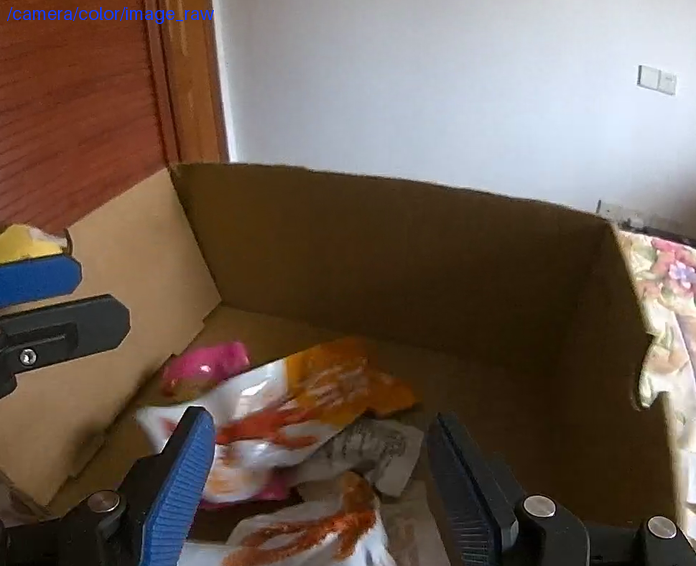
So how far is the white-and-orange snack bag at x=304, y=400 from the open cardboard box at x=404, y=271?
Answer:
4.1 inches
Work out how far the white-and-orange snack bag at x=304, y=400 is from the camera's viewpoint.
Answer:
9.4 inches
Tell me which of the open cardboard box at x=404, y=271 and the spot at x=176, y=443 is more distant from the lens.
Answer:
the open cardboard box at x=404, y=271
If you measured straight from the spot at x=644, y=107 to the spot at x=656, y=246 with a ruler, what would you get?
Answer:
33.0 inches
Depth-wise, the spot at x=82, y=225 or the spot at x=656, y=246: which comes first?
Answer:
the spot at x=82, y=225
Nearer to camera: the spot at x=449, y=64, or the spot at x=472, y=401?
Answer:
the spot at x=472, y=401
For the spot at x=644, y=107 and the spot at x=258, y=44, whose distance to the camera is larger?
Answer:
the spot at x=258, y=44
